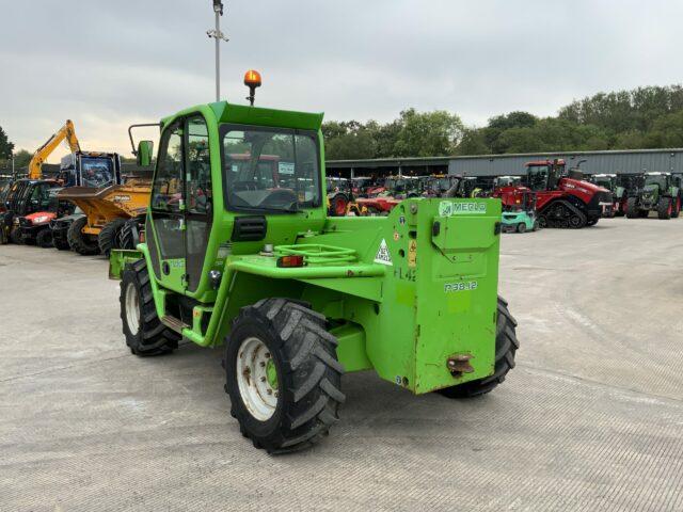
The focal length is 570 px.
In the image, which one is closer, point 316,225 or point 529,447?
point 529,447

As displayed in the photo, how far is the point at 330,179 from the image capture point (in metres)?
32.8

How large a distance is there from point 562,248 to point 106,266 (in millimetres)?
12263

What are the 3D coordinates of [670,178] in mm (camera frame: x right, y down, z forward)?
(17365, -4081, 29891)

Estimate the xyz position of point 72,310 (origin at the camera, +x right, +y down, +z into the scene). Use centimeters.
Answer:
(-385, 79, 810)

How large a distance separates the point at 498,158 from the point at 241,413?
50.5 metres

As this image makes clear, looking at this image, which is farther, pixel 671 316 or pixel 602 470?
pixel 671 316

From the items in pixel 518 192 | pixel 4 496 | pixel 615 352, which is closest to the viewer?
pixel 4 496

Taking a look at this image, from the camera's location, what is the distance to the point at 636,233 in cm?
2109

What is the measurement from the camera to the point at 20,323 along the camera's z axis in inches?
290

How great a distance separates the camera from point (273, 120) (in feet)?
15.3

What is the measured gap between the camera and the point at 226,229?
4.37 m

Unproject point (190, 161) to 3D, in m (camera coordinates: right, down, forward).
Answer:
(-1.27, -0.79, 4.75)

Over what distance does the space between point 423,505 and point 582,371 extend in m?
3.15

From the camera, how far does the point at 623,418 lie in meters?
4.40

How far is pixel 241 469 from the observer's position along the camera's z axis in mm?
3473

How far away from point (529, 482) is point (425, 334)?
1054mm

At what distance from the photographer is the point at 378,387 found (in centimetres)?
493

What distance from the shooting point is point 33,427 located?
162 inches

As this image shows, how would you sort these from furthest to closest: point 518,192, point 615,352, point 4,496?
point 518,192 → point 615,352 → point 4,496

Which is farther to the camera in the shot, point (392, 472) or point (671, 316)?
point (671, 316)

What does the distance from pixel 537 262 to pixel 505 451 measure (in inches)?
398

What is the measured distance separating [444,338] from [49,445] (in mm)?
2742
